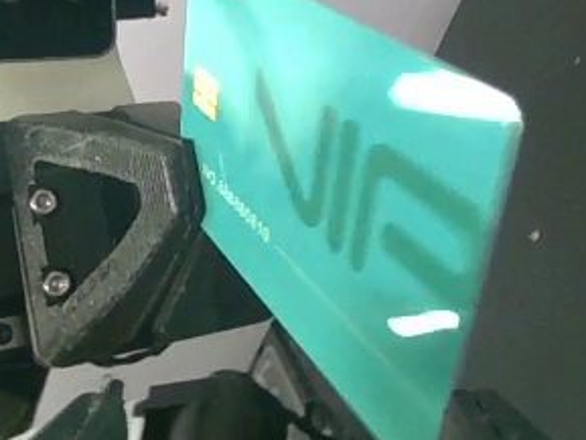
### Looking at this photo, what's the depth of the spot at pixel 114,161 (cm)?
17.2 cm

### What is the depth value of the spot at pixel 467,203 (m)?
0.086 m

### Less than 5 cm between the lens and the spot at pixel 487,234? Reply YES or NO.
NO

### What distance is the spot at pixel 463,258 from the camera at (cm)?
8.8 cm

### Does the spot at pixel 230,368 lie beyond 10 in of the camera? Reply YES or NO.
YES

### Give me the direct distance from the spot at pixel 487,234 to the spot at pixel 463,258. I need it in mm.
5 mm

